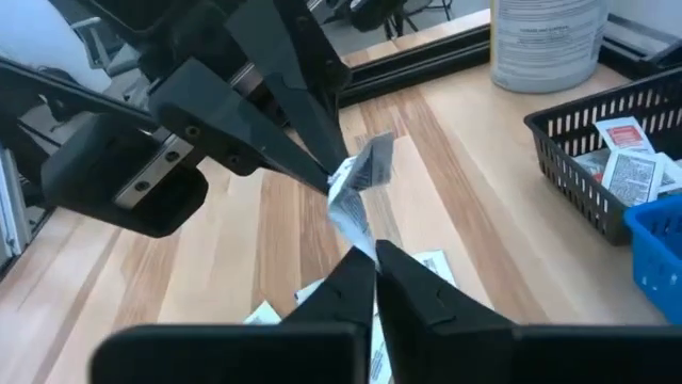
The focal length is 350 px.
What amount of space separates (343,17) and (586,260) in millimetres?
218

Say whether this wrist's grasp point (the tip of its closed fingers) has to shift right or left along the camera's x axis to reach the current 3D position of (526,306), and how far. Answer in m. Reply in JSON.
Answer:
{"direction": "right", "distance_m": 0.108}

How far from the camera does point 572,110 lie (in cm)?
26.6

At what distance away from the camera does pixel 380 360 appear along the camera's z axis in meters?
0.22

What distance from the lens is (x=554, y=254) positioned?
0.783ft

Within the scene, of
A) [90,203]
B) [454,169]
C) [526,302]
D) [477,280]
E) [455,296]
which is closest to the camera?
[455,296]

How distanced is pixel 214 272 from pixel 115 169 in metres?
0.18

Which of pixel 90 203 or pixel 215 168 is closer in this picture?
pixel 90 203

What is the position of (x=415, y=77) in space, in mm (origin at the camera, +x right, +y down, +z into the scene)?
(98, -153, 457)

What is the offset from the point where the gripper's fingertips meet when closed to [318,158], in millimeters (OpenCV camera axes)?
(-19, -31, 21)

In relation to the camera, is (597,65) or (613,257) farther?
(597,65)

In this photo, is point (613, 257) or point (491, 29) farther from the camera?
point (491, 29)

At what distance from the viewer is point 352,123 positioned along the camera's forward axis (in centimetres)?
43.8

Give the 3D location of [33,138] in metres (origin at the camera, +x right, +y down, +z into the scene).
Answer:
(-0.421, -0.075, 0.469)

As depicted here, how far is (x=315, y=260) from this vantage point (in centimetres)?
29.5

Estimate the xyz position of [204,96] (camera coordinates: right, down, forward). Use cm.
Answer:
(-5.2, -3.7, 13.1)

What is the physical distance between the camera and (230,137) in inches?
5.08

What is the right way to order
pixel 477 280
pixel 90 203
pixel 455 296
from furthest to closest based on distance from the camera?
pixel 477 280 > pixel 90 203 > pixel 455 296

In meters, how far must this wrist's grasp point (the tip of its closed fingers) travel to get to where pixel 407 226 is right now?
0.19

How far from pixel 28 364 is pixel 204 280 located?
16.4 centimetres

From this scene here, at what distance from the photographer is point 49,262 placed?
1.314 feet

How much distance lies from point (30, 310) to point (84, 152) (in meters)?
0.32

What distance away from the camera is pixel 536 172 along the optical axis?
0.30 metres

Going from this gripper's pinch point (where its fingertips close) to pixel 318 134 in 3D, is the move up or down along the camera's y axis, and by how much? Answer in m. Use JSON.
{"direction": "up", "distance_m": 0.040}

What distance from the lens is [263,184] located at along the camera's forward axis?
39.7 cm

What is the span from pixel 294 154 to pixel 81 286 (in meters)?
0.36

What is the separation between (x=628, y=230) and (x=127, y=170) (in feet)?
0.93
